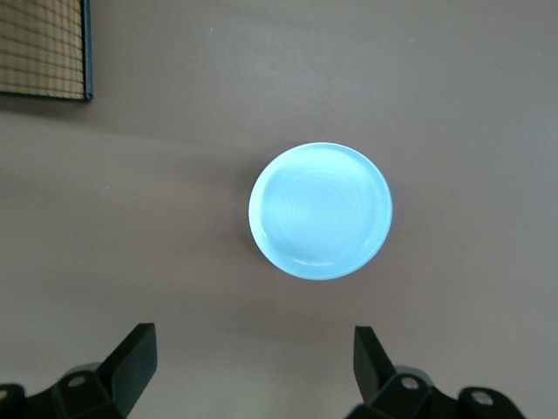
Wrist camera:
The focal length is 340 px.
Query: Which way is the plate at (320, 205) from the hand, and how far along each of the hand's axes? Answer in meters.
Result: Right by 0.066 m, up by 0.033 m and forward by 0.295 m.
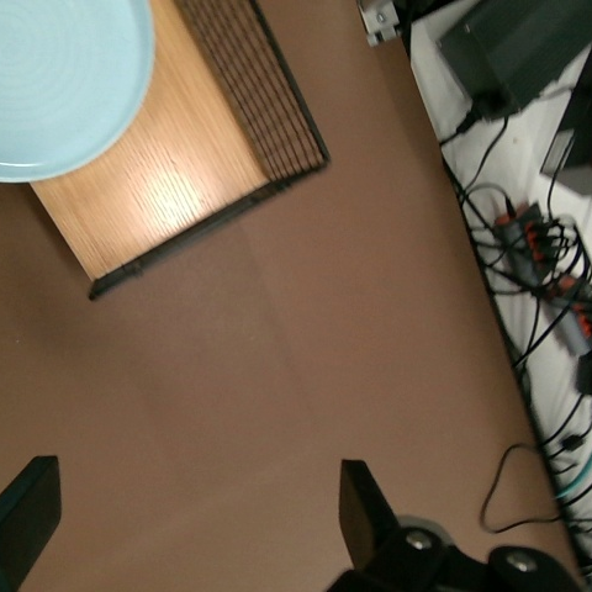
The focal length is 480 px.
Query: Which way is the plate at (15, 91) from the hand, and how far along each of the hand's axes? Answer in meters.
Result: Left by 0.142 m, up by 0.184 m and forward by 0.192 m.
